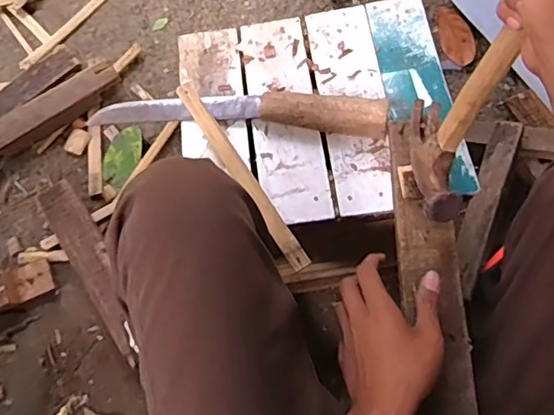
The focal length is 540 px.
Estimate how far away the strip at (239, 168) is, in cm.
63.2
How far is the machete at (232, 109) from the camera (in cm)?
66.4
